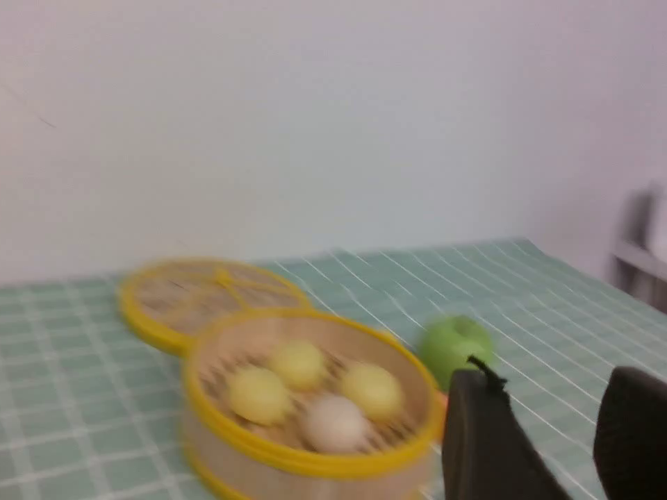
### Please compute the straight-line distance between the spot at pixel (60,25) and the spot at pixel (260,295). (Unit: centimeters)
Estimated: 36.6 cm.

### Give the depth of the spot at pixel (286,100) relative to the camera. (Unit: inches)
Roughly 31.5 in from the viewpoint.

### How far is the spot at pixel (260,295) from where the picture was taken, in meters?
Somewhere near 0.766 m.

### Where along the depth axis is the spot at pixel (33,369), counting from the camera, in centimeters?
Estimated at 56.3 cm.

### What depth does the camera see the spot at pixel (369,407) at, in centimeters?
53.7 cm or so.

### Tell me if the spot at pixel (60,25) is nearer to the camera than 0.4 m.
No

